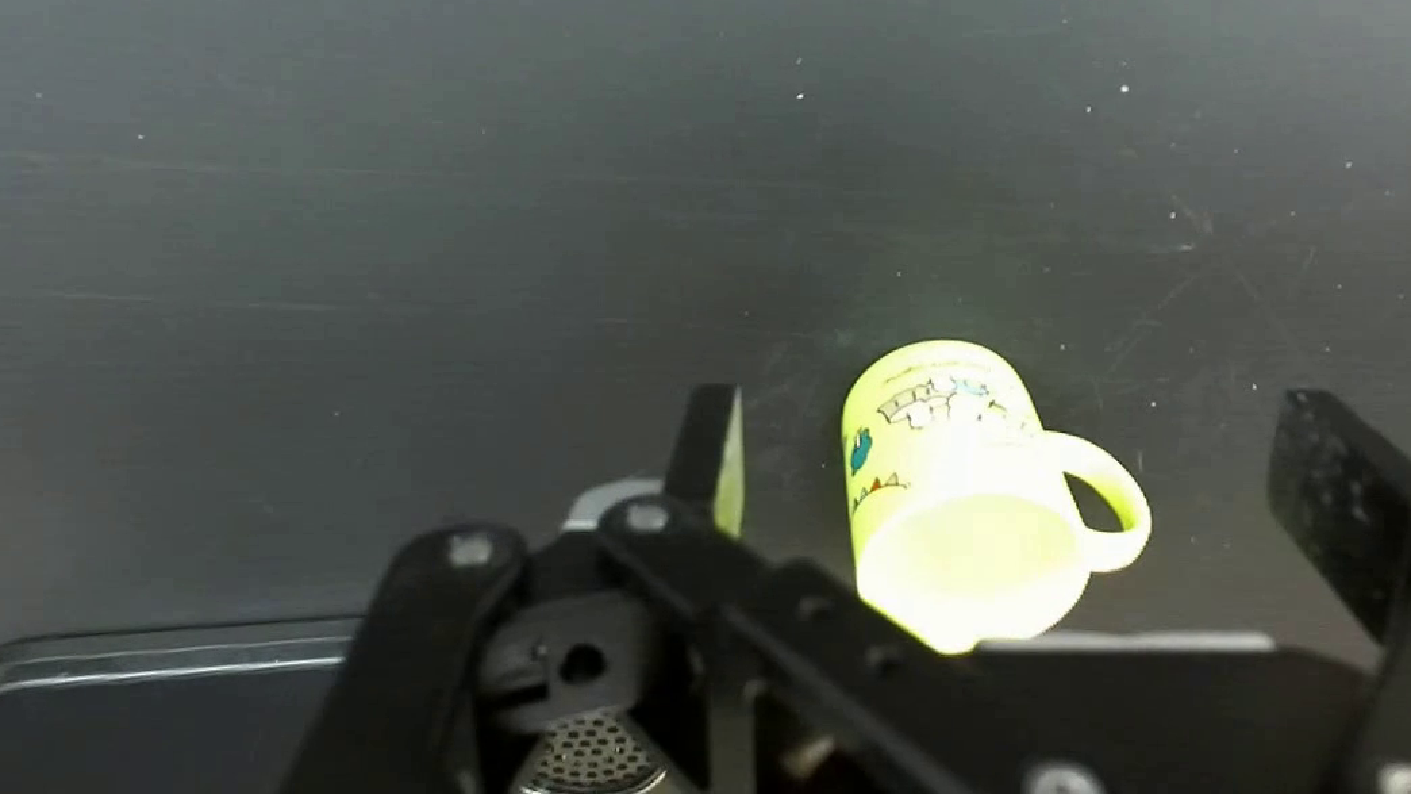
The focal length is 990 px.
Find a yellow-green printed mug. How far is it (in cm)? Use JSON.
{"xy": [949, 484], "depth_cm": 34.1}
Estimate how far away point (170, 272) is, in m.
0.383
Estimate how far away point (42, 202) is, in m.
0.364
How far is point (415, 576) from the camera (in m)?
0.103
